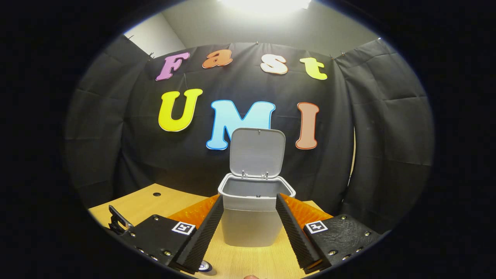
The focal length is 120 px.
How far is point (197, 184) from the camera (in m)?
0.67
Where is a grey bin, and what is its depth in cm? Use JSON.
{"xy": [250, 186], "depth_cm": 44.1}
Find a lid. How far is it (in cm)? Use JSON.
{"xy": [257, 143], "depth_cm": 42.2}
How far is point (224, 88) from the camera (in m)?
0.64
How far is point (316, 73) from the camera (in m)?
0.63
